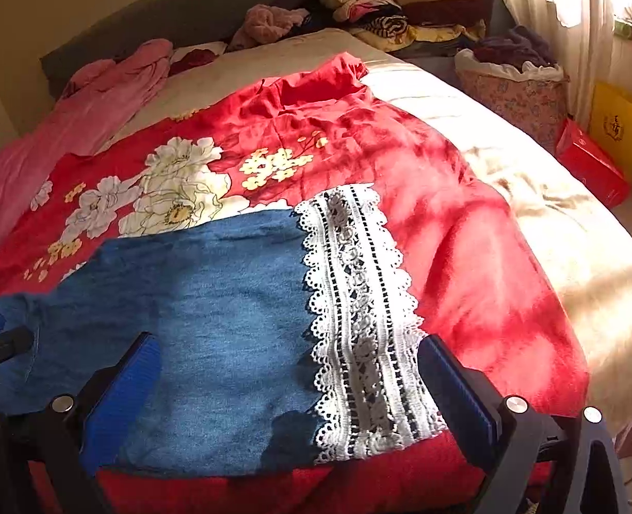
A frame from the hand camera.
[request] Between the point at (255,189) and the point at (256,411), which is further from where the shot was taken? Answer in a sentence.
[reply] For the point at (256,411) versus the point at (255,189), the deeper object is the point at (255,189).
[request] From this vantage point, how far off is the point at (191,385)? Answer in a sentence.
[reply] Looking through the camera, the point at (191,385) is about 191 millimeters away.
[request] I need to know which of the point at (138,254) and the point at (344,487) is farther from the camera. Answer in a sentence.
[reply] Of the point at (138,254) and the point at (344,487), the more distant from the viewpoint is the point at (138,254).
